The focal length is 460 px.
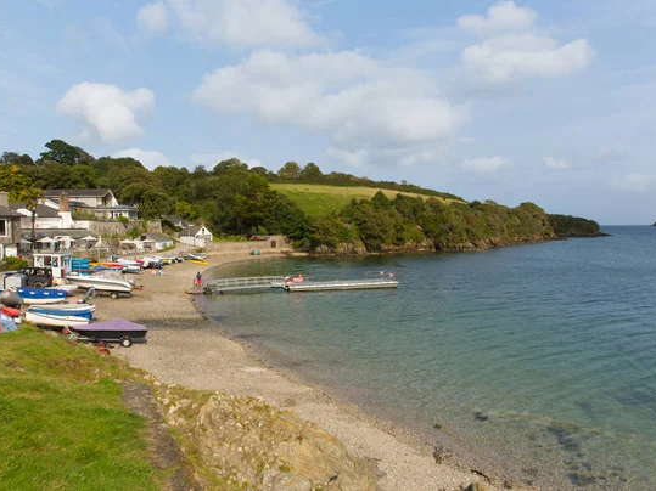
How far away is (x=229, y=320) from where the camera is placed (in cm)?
3714

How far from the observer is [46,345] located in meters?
18.7

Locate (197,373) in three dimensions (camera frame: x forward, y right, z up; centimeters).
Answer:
(2262, -647, -638)

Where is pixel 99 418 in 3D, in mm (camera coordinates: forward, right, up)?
(11695, -5911, -4483)

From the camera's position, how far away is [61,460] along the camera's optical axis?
950cm

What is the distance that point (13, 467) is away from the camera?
8.71 m

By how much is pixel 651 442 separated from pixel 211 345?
22.2m

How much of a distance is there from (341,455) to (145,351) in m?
16.2

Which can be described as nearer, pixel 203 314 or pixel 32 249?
pixel 203 314

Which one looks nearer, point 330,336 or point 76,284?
point 330,336

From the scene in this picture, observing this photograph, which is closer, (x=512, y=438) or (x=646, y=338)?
(x=512, y=438)

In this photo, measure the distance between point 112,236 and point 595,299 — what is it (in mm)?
70164

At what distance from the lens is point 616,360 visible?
89.3 ft

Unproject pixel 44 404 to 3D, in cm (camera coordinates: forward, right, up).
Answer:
(1158, -728, -408)

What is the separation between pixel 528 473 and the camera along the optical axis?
15214 mm

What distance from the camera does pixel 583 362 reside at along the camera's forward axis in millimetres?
26648

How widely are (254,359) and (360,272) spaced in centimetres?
4587

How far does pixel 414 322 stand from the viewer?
120 ft

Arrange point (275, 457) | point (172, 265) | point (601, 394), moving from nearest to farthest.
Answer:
point (275, 457) < point (601, 394) < point (172, 265)

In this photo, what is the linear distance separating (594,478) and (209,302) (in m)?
36.0

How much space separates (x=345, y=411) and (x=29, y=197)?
70298 mm

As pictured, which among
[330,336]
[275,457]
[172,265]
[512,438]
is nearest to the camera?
[275,457]

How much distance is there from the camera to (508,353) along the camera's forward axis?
2818 cm
